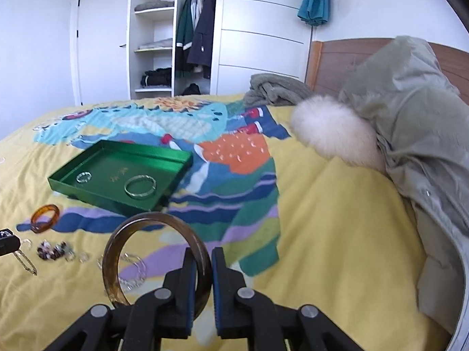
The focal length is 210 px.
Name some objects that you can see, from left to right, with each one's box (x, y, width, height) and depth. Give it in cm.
1. green tray: [48, 140, 145, 76], 45.7 cm
2. silver bangle: [76, 172, 16, 11], 45.1 cm
3. silver bangle: [97, 253, 50, 39], 25.5 cm
4. gray folded blanket: [138, 38, 35, 11], 137.1 cm
5. gray folded blanket: [244, 73, 69, 34], 73.8 cm
6. white fluffy pillow: [290, 96, 96, 77], 35.1 cm

